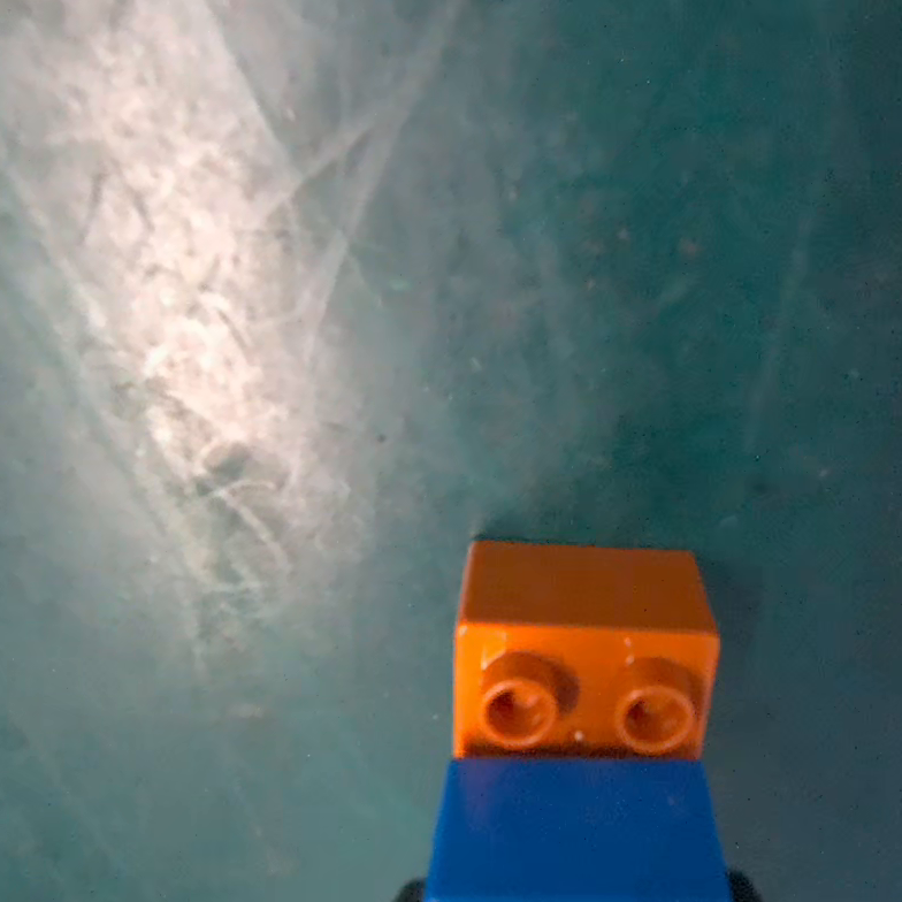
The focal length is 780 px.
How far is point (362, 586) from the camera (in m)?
0.110
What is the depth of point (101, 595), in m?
0.110
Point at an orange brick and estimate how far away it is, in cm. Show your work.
Location: (586, 650)
Opposite edges: (456, 647), (717, 652)
Size in pixels = √((717 - 456)² + (652 - 647)²) = 261 px
Actual size ≈ 3.1 cm
Distance = focal length · actual size / size in pixels = 780 · 3.1 / 261 = 9.3 cm
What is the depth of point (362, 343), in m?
0.095
